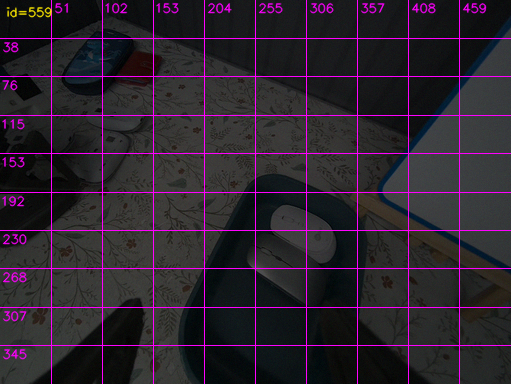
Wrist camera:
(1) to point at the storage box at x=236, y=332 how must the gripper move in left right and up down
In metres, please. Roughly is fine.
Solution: 0.00 m right; 0.18 m down.
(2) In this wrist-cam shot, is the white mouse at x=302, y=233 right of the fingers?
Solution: Yes.
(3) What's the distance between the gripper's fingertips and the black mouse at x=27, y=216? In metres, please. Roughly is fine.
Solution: 0.36 m.
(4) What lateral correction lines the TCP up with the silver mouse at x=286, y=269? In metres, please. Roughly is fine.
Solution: 0.06 m right.
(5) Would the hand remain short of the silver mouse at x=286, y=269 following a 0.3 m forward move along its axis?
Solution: No.
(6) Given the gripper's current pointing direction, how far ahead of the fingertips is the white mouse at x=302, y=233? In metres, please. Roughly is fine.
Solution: 0.18 m.
